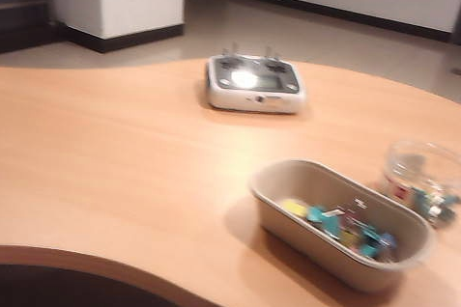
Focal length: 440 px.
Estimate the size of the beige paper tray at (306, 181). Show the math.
Physical size ≈ 18.2 cm
Opposite edges: (256, 173), (411, 266)
Size in the image = √((411 − 256)² + (266 − 173)²) = 181 px
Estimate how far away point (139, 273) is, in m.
0.41
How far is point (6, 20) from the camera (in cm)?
319.0
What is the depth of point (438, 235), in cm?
50.2
